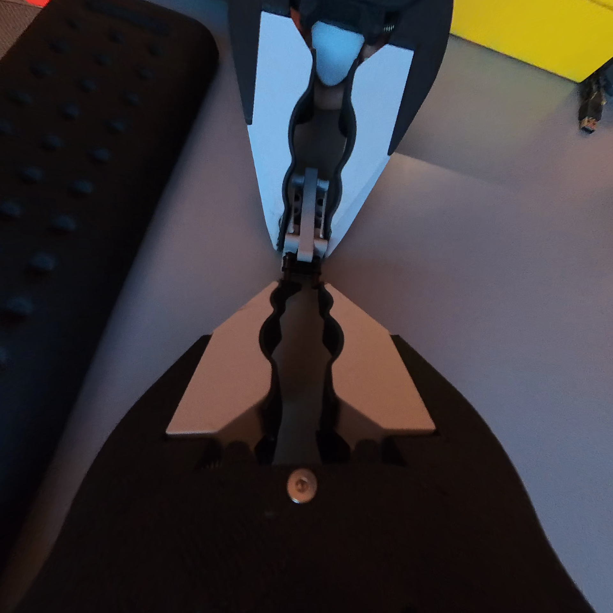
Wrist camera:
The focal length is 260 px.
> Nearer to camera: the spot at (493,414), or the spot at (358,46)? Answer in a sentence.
In the depth comparison of the spot at (493,414) and the spot at (358,46), the closer one is the spot at (358,46).
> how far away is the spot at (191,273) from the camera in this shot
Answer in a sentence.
Along the camera's viewing axis, the spot at (191,273) is 5.9 inches out.
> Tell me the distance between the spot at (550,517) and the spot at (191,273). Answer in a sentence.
The spot at (191,273) lies at a distance from the spot at (550,517) of about 9.9 inches.
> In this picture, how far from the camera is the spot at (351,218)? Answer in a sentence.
In this image, the depth of the spot at (351,218) is roughly 5.9 inches.
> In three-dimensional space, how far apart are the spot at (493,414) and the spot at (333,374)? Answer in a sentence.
In the real scene, the spot at (493,414) and the spot at (333,374) are separated by 5.6 inches, point to point.
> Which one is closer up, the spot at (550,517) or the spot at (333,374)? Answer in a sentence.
Comparing the spot at (550,517) with the spot at (333,374), the nearer to the camera is the spot at (333,374).
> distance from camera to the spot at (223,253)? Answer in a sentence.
The z-distance from the camera to the spot at (223,253) is 6.2 inches.
